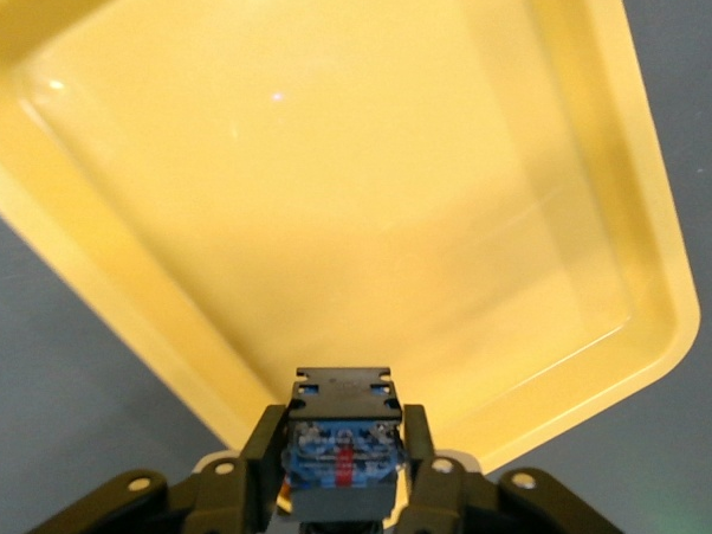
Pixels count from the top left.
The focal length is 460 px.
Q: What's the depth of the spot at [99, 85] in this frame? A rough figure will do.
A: Depth: 20 cm.
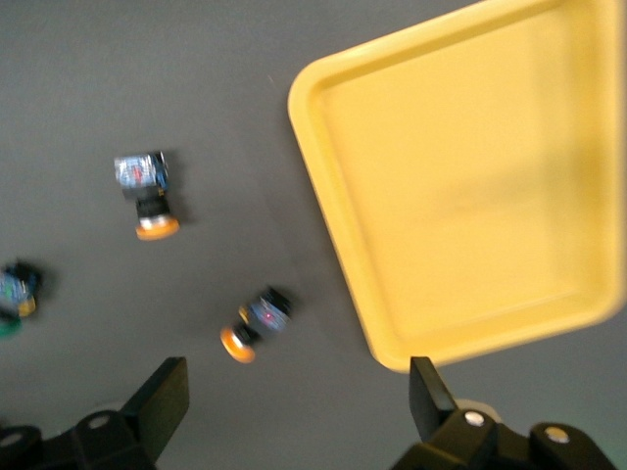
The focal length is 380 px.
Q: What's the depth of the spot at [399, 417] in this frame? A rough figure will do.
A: Depth: 50 cm.
